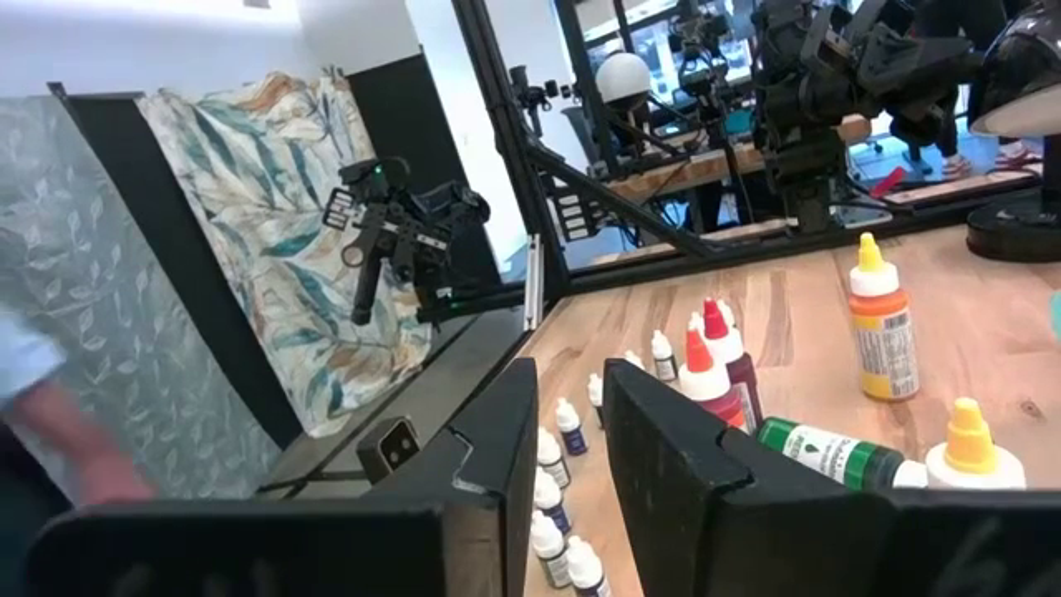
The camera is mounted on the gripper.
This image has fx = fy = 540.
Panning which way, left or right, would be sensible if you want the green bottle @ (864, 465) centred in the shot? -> right
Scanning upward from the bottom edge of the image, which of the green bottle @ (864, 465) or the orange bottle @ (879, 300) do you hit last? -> the orange bottle
